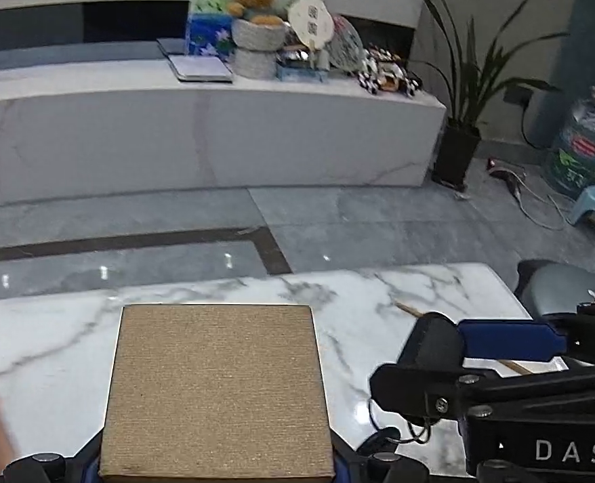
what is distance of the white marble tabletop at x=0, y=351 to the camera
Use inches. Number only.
14.3
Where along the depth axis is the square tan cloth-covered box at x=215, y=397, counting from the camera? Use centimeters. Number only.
12.2
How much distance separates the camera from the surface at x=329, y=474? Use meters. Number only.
0.109
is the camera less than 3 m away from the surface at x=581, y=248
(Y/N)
Y.
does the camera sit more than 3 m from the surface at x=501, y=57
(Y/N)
N.
